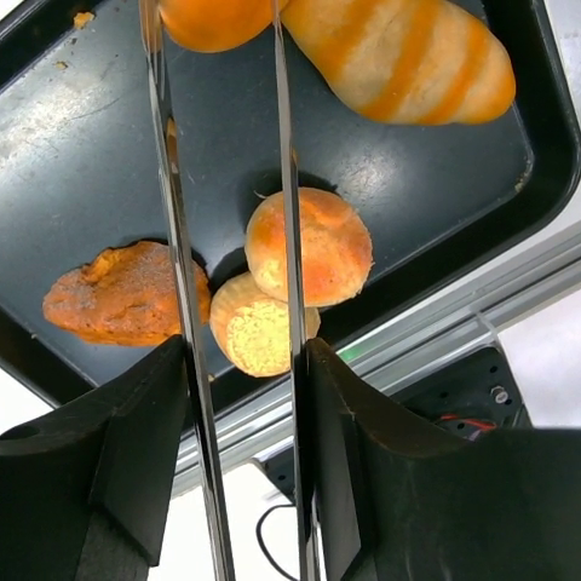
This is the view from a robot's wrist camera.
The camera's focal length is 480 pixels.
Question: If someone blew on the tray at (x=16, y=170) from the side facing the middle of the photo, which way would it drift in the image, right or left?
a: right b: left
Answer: b

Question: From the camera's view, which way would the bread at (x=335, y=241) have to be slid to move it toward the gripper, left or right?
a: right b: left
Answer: b

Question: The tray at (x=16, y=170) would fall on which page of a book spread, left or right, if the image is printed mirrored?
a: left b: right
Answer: b

